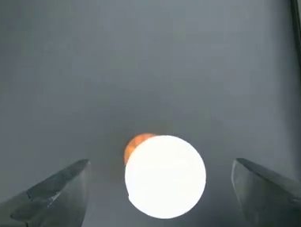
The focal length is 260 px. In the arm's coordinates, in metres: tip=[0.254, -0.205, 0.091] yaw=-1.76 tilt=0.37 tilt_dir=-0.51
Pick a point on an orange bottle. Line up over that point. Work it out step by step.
Orange bottle: pixel (164, 175)
Where the gripper would land: (149, 158)
Offset right in the image ≈ 0.008 m
Offset up in the image ≈ -0.010 m
Image right, in the arm's axes = (cos(yaw), sin(yaw)) = (cos(-1.76), sin(-1.76)) = (-0.188, -0.982)
Image up, in the arm's axes = (-sin(yaw), cos(yaw)) = (0.982, -0.188)
Move = offset right × image right + offset up × image up = 0.008 × (-0.188, -0.982) + (-0.010) × (0.982, -0.188) = (-0.011, -0.006) m
Goal = tip + move = (0.254, -0.205) + (-0.011, -0.006) = (0.243, -0.211) m
Length of the move = √((-0.011)² + (-0.006)²) = 0.013 m
Lined up before the move (within 0.02 m)? 0.013 < 0.02, so yes
